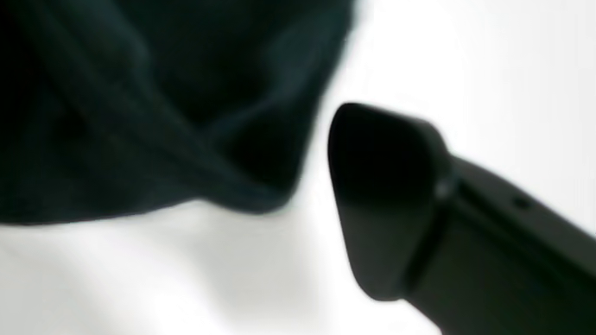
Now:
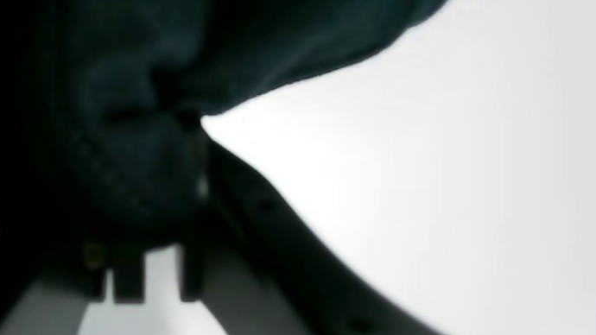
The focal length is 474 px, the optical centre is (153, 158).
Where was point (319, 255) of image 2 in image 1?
on the gripper
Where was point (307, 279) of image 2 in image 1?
on the gripper
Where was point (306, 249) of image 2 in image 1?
on the gripper
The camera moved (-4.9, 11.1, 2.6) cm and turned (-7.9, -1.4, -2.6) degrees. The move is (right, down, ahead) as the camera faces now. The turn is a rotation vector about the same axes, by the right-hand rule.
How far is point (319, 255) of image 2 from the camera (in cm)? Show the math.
Match in image 1: it moves with the camera, so can't triangulate
Depth: about 7.2 cm
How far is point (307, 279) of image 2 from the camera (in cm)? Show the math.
Match in image 1: it moves with the camera, so can't triangulate
Depth: about 6.6 cm
